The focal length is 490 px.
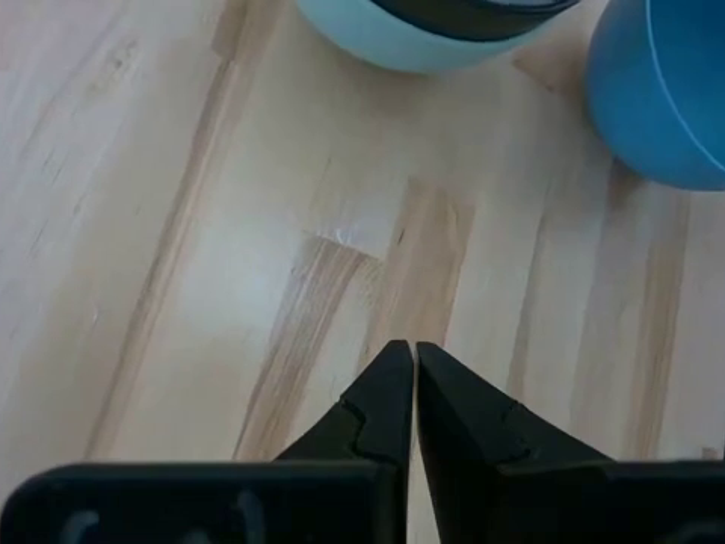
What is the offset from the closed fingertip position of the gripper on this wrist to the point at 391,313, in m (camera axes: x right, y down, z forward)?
(0.003, 0.000, 0.132)

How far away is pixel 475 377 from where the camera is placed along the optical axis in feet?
0.278

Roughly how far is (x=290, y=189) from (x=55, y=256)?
3.92 inches

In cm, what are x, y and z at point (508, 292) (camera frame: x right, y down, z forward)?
(8.0, 1.1, 26.8)

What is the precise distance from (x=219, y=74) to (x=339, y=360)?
0.141 m

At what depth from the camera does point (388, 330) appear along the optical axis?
23.9cm

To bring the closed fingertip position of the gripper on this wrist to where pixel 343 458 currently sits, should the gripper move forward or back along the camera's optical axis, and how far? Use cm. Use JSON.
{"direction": "back", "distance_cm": 5.2}

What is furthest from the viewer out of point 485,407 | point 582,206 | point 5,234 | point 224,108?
point 582,206

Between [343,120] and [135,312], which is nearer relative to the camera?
[135,312]

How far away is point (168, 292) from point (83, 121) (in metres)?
0.077

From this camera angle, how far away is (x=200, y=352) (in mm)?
205

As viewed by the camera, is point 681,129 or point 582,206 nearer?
point 681,129

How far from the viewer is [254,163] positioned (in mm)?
224

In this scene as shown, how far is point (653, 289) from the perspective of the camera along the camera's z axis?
1.022 feet

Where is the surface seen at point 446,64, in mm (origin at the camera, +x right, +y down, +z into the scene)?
(37, -91, 213)

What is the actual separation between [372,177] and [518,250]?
0.311ft

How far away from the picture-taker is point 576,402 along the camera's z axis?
278 millimetres

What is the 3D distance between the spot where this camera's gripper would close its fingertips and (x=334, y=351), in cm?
12.2

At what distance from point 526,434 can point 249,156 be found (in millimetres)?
190

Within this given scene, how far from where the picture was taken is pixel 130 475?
0.034 meters

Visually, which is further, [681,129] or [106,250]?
[681,129]

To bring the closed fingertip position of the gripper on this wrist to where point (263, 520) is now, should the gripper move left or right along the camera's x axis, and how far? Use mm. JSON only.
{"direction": "left", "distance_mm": 19}

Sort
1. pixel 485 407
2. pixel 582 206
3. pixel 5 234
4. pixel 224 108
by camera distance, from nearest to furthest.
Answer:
pixel 485 407, pixel 5 234, pixel 224 108, pixel 582 206

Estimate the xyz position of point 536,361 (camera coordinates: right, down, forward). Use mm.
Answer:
(97, 50, 271)

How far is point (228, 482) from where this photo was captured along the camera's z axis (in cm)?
3.4

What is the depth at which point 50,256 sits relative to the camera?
0.189m

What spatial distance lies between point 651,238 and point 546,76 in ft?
0.413
